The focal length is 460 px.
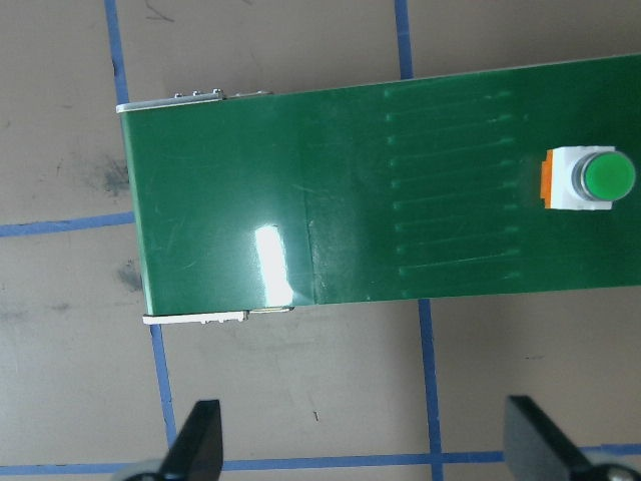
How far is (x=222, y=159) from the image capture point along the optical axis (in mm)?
333

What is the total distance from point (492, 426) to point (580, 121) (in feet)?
0.849

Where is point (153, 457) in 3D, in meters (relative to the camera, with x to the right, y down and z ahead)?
(-0.164, 0.209, 0.438)

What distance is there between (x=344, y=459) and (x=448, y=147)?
0.944ft

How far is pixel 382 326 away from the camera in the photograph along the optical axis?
40.1cm

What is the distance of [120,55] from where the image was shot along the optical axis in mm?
399

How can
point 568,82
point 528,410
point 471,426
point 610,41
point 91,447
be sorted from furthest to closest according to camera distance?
1. point 91,447
2. point 471,426
3. point 610,41
4. point 568,82
5. point 528,410

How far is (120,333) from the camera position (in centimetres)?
42.7

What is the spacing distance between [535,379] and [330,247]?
0.707ft

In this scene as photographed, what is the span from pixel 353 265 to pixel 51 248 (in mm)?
287

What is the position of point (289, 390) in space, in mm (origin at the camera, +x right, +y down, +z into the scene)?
(-33, 137, 416)

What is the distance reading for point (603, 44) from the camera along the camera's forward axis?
0.358 m

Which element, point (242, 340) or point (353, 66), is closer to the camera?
point (353, 66)

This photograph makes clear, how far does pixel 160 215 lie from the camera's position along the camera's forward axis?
1.123 ft

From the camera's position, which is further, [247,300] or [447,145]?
[247,300]

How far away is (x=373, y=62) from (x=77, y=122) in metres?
0.263

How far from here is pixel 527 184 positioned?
31.9 cm

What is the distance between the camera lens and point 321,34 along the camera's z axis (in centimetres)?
37.9

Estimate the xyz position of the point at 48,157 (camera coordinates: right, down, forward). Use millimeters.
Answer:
(-250, -72, 416)

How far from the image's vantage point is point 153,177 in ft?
1.111

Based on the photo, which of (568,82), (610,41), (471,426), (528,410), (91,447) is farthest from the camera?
(91,447)

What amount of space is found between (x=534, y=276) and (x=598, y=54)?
0.608 feet

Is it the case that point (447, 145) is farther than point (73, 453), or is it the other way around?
point (73, 453)
